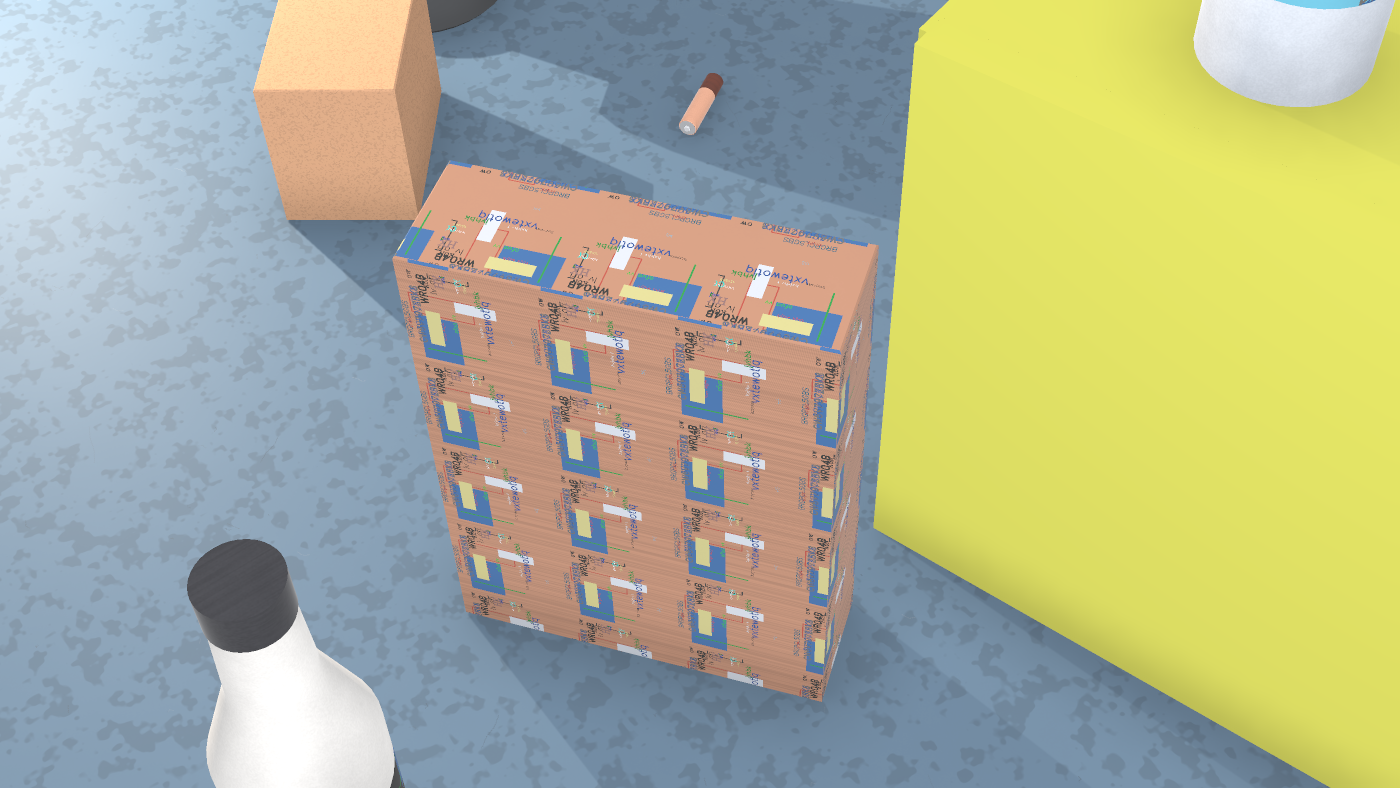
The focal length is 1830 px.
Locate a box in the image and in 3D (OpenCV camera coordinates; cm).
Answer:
(644, 419), at (-2.0, 0.9, 67.3)

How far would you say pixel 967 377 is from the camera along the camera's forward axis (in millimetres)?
730

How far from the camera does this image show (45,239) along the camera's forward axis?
3.211 feet

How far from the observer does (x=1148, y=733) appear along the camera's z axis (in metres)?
0.770

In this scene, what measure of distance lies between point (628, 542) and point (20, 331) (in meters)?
0.386

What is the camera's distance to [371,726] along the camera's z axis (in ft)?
2.009

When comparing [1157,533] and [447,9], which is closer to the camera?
[1157,533]

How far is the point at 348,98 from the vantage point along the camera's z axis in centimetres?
91.8

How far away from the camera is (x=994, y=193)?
65.3 centimetres

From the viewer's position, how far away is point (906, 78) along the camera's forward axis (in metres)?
1.051

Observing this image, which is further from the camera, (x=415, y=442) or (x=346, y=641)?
(x=415, y=442)

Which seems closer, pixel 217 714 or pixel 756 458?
pixel 217 714

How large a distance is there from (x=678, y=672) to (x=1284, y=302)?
0.317 meters

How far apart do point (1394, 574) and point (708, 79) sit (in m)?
0.518

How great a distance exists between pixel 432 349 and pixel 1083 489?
0.861ft

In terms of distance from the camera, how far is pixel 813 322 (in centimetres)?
62.3

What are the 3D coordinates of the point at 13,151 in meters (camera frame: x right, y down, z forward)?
(-0.385, -0.136, 1.026)

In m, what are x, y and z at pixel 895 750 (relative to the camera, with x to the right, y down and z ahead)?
(0.082, 0.149, 0.767)
